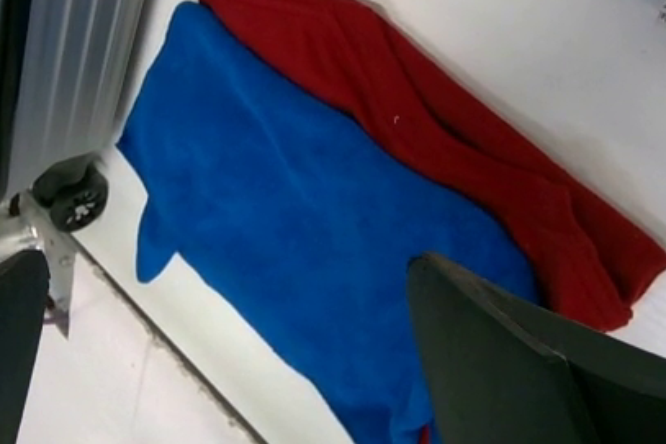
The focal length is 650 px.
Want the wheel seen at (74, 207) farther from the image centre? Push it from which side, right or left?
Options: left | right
right
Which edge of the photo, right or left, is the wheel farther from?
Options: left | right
right
